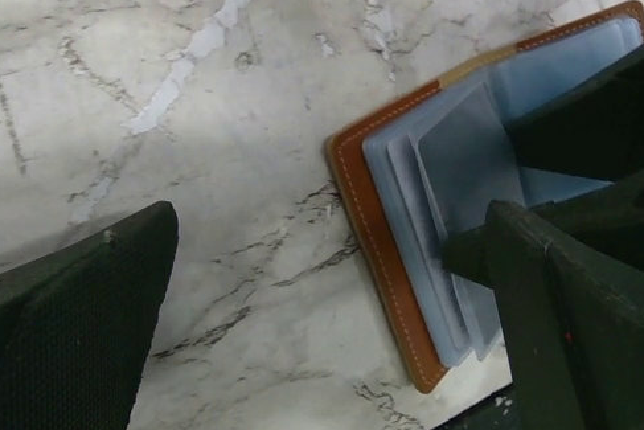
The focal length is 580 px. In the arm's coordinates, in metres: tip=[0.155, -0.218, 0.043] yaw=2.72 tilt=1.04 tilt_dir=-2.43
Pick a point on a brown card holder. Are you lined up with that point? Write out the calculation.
Brown card holder: at (343, 147)
Spot straight below the gripper: (264, 203)
Error right in the image ≈ 0.027 m
Error up in the image ≈ 0.019 m
Image right, in the arm's axes = (cos(yaw), sin(yaw)) = (cos(2.72), sin(2.72)) = (-0.912, 0.409)
Image up, in the arm's axes = (-sin(yaw), cos(yaw)) = (-0.409, -0.912)
Move = error right * image right + error up * image up = 0.027 * (-0.912, 0.409) + 0.019 * (-0.409, -0.912) = (-0.032, -0.006) m
New position = tip + move = (0.155, -0.218) + (-0.032, -0.006) = (0.123, -0.224) m
Length of the move = sqrt((-0.032)^2 + (-0.006)^2) = 0.033 m
Lined up (within 0.02 m)? 0.033 >= 0.02, so no
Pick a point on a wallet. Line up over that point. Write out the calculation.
Wallet: at (421, 160)
Spot straight below the gripper: (264, 203)
Error right in the image ≈ 0.051 m
Error up in the image ≈ 0.014 m
Image right, in the arm's axes = (cos(yaw), sin(yaw)) = (cos(2.72), sin(2.72)) = (-0.912, 0.409)
Image up, in the arm's axes = (-sin(yaw), cos(yaw)) = (-0.409, -0.912)
Move = error right * image right + error up * image up = 0.051 * (-0.912, 0.409) + 0.014 * (-0.409, -0.912) = (-0.052, 0.008) m
New position = tip + move = (0.155, -0.218) + (-0.052, 0.008) = (0.103, -0.210) m
Length of the move = sqrt((-0.052)^2 + 0.008^2) = 0.053 m
Lined up before moving (within 0.02 m)? 0.053 >= 0.02, so no
